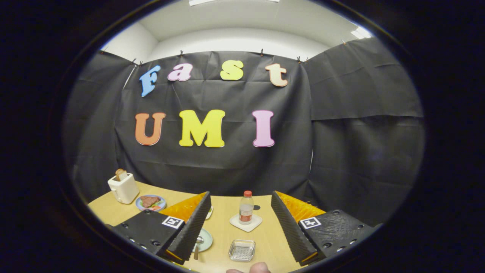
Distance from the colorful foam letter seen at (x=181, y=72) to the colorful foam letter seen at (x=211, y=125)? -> 60.7 centimeters.
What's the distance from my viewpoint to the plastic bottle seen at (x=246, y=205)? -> 40.8 centimeters.
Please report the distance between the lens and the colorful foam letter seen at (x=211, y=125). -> 81.6 centimeters.
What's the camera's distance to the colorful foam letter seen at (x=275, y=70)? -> 84.8 centimeters.
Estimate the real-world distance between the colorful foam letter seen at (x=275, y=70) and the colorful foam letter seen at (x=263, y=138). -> 66.5 centimeters.
